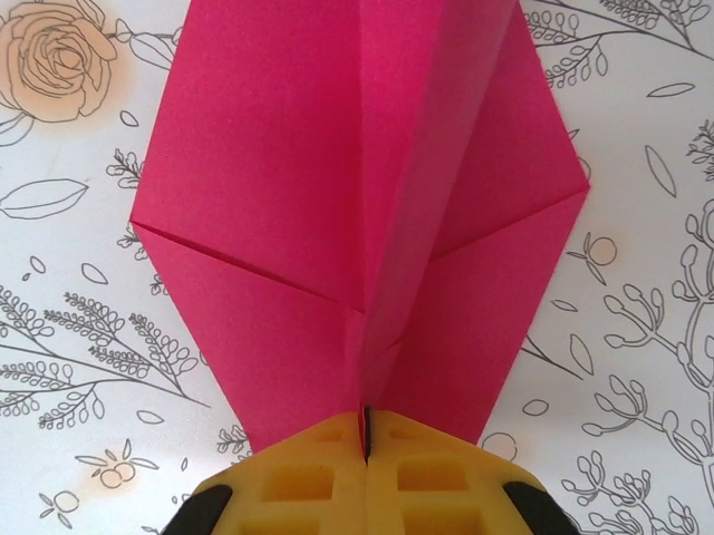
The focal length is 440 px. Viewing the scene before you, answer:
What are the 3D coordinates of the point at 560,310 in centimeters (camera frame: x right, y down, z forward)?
(4.9, 1.1, 10.5)

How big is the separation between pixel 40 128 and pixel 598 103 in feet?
0.422

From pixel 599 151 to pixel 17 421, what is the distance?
154mm

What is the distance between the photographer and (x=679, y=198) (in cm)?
10.3

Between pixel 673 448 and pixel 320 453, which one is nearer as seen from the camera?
pixel 320 453

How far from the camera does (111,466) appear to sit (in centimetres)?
10.7

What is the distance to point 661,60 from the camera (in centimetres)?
10.0

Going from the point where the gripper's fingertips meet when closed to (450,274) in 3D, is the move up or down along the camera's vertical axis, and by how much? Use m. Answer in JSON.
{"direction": "up", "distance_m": 0.034}

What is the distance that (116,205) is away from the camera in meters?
0.100

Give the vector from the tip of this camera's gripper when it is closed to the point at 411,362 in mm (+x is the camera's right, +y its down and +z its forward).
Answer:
(11, -13, 10)

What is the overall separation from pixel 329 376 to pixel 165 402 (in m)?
0.041

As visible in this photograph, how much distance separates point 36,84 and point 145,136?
0.088ft

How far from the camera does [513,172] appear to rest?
9.7 centimetres

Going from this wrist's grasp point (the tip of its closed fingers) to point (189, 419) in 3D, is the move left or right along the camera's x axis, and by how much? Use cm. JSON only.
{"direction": "left", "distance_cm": 4.3}

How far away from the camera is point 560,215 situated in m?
0.098

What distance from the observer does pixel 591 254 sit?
104 millimetres

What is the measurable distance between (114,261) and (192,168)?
29mm

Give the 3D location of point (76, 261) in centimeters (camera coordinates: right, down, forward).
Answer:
(-6.7, -0.1, 10.1)

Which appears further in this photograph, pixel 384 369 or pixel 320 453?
pixel 384 369

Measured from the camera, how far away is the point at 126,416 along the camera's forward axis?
105 millimetres

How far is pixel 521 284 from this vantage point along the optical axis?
0.101 metres

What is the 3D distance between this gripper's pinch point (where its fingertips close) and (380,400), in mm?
13

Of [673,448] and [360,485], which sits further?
[673,448]

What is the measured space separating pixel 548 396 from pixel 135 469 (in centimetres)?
10.4

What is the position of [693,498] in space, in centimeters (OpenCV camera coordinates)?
(8.6, 6.0, 11.1)
